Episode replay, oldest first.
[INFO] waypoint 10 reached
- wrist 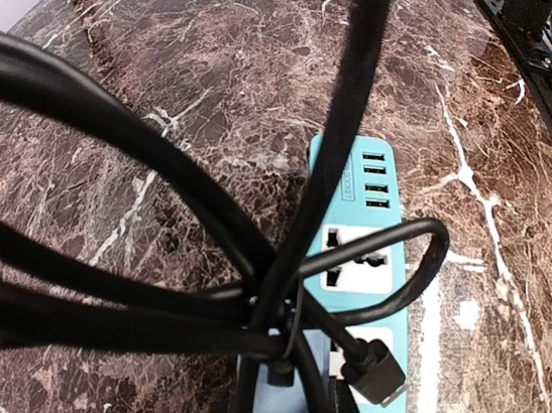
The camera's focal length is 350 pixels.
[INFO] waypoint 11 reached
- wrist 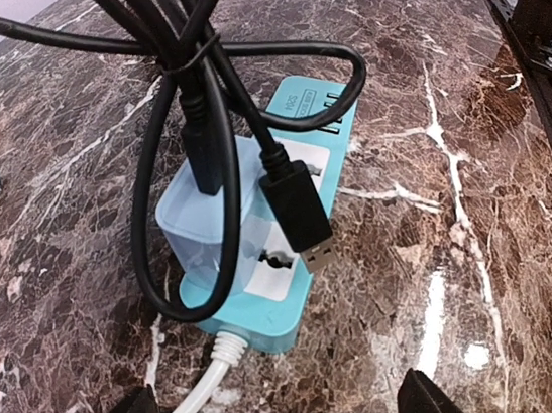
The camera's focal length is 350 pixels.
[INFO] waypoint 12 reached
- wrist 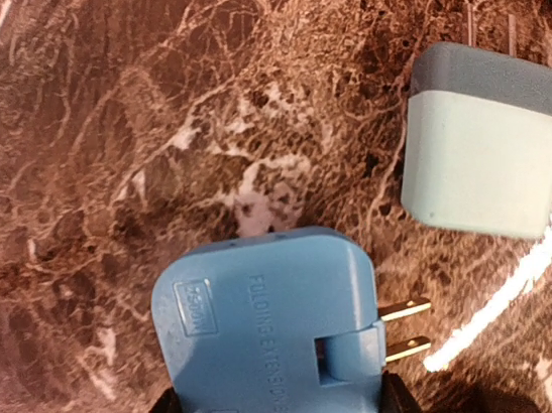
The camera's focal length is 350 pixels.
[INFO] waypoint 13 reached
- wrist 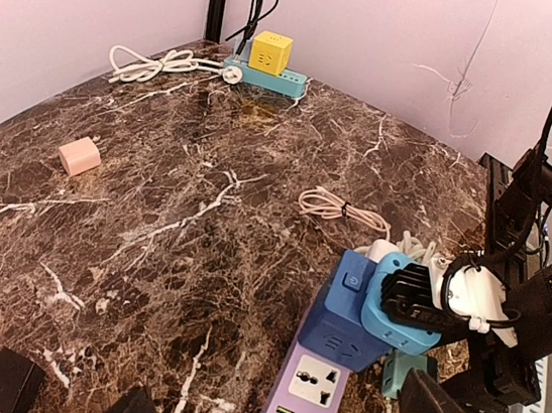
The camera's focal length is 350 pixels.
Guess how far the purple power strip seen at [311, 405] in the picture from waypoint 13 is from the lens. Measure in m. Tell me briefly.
Depth: 0.219 m.
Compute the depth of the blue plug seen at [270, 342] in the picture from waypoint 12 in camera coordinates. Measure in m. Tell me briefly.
Around 0.078 m.
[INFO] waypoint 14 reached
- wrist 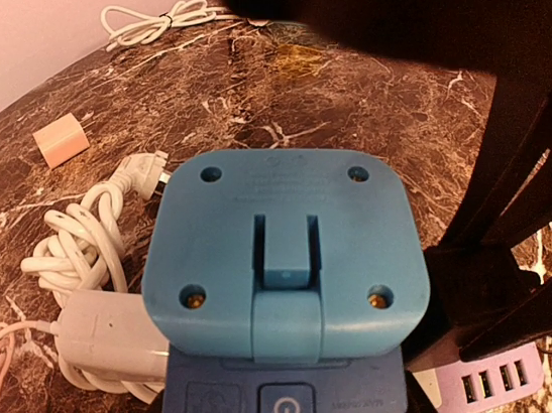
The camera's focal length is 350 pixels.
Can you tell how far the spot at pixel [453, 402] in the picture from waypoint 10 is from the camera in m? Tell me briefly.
Maybe 0.146 m.
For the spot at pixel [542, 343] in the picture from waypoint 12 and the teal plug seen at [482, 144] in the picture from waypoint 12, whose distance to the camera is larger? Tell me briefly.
The spot at pixel [542, 343] in the picture from waypoint 12 is more distant.
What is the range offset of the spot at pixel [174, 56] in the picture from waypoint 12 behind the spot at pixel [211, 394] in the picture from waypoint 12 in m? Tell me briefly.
It's 0.025 m farther away.
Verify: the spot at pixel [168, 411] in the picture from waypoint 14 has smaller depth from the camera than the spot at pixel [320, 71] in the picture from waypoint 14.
Yes.
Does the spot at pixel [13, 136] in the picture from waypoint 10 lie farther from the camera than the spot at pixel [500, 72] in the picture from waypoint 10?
No.
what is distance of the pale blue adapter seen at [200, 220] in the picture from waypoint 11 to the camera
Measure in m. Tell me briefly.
Roughly 0.099 m.
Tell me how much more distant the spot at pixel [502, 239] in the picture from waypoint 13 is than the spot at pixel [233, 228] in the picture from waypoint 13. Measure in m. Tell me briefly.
My estimate is 0.080 m.
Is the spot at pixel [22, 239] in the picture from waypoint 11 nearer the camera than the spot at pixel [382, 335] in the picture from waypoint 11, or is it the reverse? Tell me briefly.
I'd say the spot at pixel [382, 335] in the picture from waypoint 11.
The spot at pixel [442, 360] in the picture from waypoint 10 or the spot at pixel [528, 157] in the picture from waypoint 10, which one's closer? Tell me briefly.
The spot at pixel [442, 360] in the picture from waypoint 10 is closer.
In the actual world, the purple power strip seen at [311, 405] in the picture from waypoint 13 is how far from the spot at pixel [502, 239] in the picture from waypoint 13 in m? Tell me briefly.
Looks like 0.398 m.
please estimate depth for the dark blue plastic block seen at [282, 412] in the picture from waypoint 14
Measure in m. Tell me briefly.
Around 0.066 m.
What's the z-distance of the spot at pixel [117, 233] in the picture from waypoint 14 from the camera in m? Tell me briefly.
I'd estimate 0.173 m.
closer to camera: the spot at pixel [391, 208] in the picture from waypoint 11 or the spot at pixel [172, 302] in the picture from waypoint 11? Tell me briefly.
That's the spot at pixel [172, 302] in the picture from waypoint 11.
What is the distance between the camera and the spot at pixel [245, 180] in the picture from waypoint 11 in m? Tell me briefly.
Depth: 0.107 m.
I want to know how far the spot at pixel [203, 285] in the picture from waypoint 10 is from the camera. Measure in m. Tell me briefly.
Maybe 0.183 m.
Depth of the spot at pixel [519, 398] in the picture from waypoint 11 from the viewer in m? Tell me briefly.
It's about 0.123 m away.
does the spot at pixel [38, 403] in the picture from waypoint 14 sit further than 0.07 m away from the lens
Yes.
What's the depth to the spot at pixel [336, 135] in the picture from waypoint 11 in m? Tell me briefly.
Roughly 0.179 m from the viewpoint.
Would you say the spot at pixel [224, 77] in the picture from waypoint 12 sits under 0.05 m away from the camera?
No.
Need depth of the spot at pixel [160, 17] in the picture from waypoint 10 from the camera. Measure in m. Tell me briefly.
The spot at pixel [160, 17] in the picture from waypoint 10 sits about 0.342 m away.
